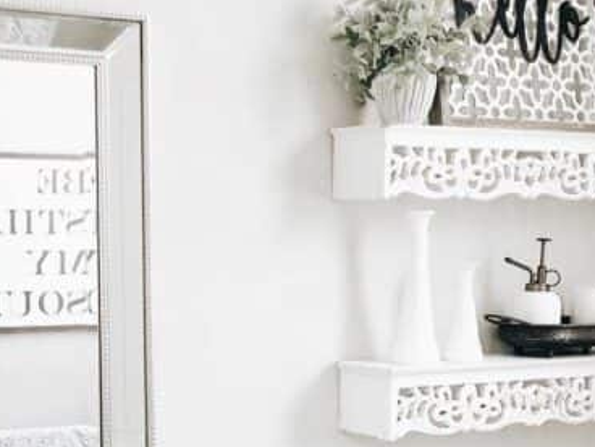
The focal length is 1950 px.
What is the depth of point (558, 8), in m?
3.048
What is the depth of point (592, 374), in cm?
297.4
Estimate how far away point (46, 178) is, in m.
2.650
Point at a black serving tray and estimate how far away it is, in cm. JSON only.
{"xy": [568, 334], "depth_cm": 294.9}
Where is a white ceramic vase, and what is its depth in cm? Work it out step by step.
Pixel: (416, 300)
Opposite edges: (414, 365), (419, 211)
Span in the image = sqrt((419 - 414)^2 + (365 - 211)^2) = 154 px
True span ≈ 22.4 cm
Distance = focal length * true span / span in the image = 1950 * 22.4 / 154 = 283.6 cm
